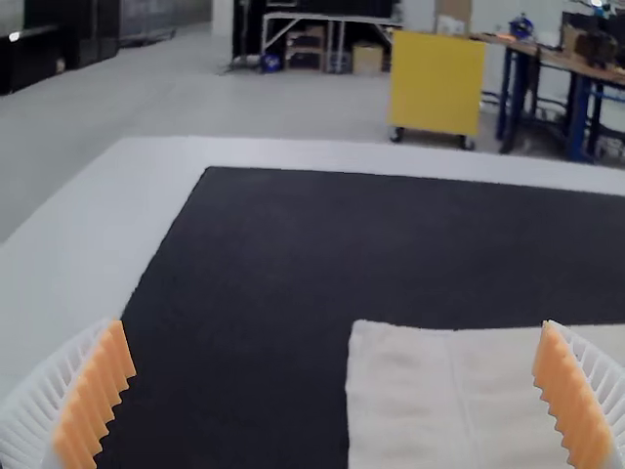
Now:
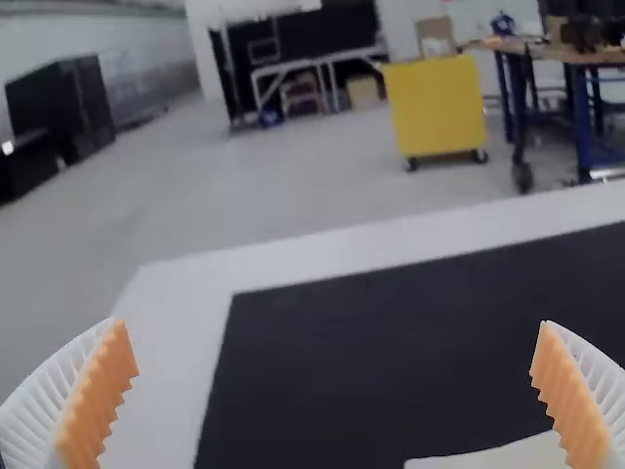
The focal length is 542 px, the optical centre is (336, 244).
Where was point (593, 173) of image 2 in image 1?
hidden
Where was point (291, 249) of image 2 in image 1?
[272, 144]
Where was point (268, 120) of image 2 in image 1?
[268, 64]
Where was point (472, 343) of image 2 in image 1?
[438, 245]
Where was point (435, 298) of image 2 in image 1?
[407, 204]
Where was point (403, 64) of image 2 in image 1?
[415, 33]
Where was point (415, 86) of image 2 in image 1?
[421, 60]
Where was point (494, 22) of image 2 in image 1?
[513, 22]
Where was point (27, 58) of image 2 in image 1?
out of view
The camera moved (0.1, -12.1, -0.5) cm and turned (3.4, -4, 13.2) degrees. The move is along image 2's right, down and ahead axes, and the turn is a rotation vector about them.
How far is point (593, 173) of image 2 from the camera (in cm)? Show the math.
Match in image 1: hidden, so can't triangulate
Estimated depth ≈ 314.8 cm
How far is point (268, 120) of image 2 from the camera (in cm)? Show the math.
Match in image 1: (268, 64)
Lens distortion: too large to triangulate
Estimated depth ≈ 713.3 cm
